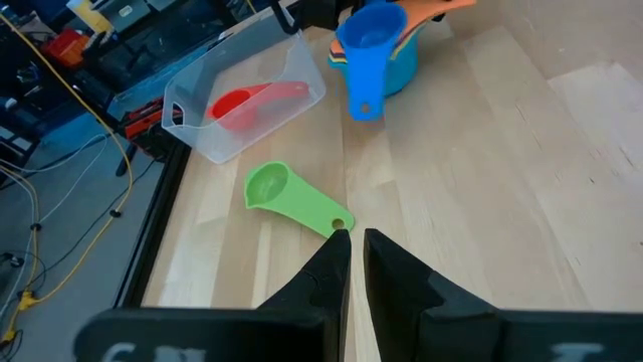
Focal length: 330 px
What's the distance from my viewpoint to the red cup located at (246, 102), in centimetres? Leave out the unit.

36.7

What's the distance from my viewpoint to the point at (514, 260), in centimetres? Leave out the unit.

21.4

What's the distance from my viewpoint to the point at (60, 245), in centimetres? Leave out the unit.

231.6

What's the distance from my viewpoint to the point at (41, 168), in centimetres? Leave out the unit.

345.0

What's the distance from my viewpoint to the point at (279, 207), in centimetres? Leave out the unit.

29.6

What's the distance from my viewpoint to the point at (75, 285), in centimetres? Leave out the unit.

194.3

